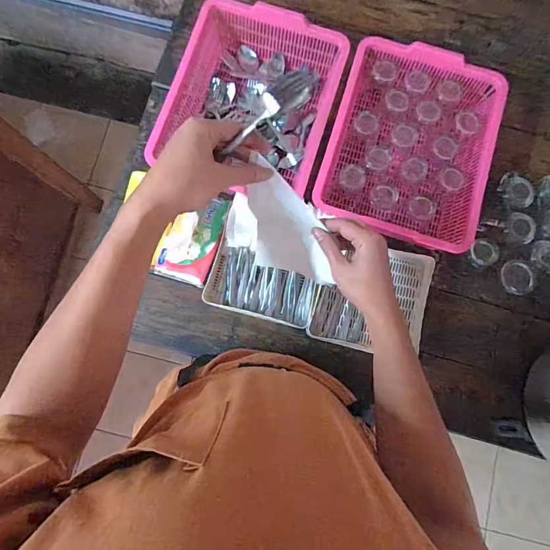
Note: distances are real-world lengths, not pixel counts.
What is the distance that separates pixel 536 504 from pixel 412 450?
4.441 feet

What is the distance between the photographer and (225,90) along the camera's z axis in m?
0.820

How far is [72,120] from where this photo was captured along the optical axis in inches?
61.08

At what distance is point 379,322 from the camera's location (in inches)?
17.72

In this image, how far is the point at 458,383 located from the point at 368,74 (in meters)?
0.672

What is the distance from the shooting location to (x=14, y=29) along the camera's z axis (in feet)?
5.337

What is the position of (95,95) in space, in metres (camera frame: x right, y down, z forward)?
(-0.856, -0.856, 1.798)

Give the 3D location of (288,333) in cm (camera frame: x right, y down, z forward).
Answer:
(2.8, 11.9, 76.9)

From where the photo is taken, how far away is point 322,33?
2.552 feet

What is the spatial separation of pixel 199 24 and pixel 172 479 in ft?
2.695

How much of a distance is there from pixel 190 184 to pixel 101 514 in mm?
276

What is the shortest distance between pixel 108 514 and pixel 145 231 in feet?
0.763

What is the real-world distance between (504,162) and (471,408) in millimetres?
569

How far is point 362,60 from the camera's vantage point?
2.488ft

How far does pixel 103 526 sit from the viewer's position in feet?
0.709

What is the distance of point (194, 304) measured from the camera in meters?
0.779

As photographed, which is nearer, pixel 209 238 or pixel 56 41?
pixel 209 238

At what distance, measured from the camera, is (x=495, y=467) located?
1.395 metres

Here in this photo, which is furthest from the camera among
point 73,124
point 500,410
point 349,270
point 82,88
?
point 82,88

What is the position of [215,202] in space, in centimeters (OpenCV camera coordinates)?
(-12.0, -14.6, 75.8)

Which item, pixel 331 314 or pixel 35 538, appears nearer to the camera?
pixel 35 538

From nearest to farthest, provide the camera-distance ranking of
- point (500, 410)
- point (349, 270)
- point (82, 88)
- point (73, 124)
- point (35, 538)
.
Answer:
1. point (35, 538)
2. point (349, 270)
3. point (500, 410)
4. point (73, 124)
5. point (82, 88)

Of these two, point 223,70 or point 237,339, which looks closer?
point 237,339
